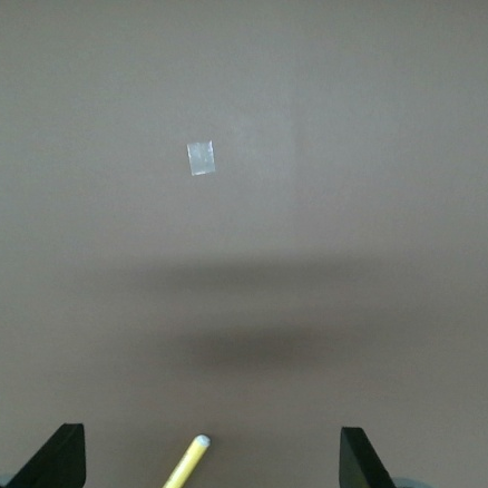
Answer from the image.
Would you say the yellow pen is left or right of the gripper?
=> The answer is left.
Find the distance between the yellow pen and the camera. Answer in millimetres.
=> 473 mm.
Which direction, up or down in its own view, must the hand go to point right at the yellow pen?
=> I'd say down.
